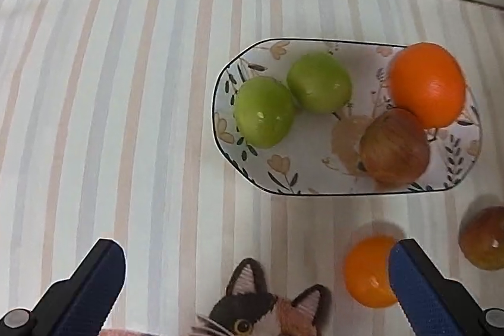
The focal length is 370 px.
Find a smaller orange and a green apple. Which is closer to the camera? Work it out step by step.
Smaller orange: at (365, 263), depth ~ 27.6 cm
Green apple: at (263, 110), depth ~ 30.4 cm
Compare the depths: 27.6 < 30.4
Closer to the camera: smaller orange
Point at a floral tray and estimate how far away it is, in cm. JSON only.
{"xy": [316, 161], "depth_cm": 34.0}
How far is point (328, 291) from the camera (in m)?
0.308
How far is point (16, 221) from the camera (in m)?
0.315
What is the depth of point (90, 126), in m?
0.352
